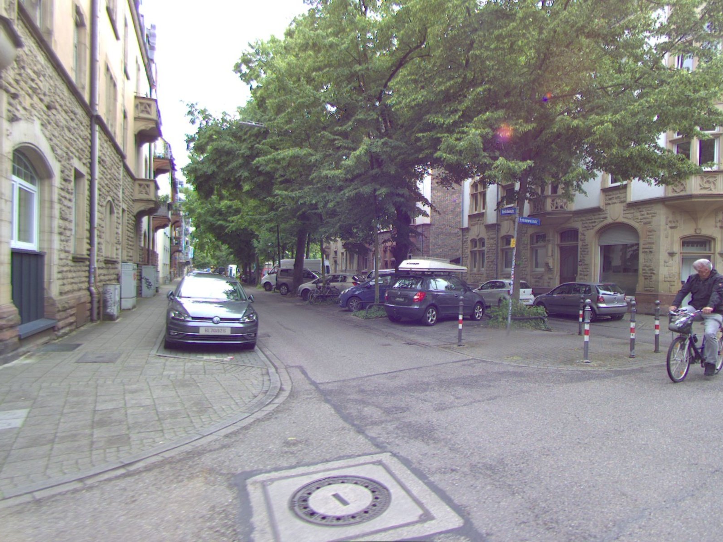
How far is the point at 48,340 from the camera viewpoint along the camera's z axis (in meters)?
8.74

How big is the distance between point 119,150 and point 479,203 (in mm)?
20919

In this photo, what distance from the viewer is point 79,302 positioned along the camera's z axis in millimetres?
11656

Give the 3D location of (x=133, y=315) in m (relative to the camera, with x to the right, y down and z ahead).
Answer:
(-6.62, 1.26, 13.32)

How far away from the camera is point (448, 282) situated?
1371 centimetres

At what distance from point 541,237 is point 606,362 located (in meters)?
17.9

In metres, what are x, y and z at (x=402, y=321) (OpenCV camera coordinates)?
(1.24, 1.46, 13.25)

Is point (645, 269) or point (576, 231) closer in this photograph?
point (645, 269)

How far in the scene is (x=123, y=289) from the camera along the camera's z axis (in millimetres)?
16084

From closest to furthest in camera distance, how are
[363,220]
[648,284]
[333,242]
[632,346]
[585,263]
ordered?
[632,346]
[363,220]
[648,284]
[585,263]
[333,242]

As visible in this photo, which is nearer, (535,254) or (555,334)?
(555,334)

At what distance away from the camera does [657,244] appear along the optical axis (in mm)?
17440

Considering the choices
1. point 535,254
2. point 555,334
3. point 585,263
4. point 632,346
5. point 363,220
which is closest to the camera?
point 632,346

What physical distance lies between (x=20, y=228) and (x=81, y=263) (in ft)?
9.48

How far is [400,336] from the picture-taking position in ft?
33.7

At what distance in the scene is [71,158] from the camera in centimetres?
1099

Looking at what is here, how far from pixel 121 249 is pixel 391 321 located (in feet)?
40.5

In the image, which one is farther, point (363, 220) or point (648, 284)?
point (648, 284)

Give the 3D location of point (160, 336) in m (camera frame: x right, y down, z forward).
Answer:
(-4.37, 1.38, 9.96)

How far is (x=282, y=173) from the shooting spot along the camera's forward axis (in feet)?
87.9

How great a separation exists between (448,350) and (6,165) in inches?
309

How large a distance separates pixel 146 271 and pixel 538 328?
790 inches

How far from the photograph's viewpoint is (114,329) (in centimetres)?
1057
